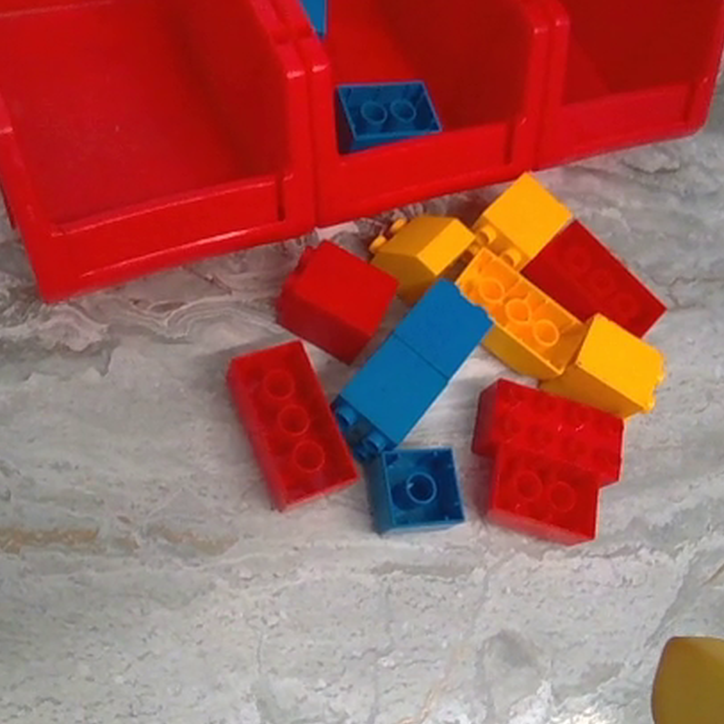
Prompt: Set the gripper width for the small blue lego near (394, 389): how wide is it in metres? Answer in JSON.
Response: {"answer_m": 0.031}

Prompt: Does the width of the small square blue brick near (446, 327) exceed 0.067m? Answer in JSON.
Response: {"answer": false}

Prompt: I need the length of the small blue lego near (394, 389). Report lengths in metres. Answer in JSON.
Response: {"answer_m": 0.046}

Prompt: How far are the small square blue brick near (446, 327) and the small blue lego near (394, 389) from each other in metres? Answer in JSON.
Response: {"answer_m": 0.040}

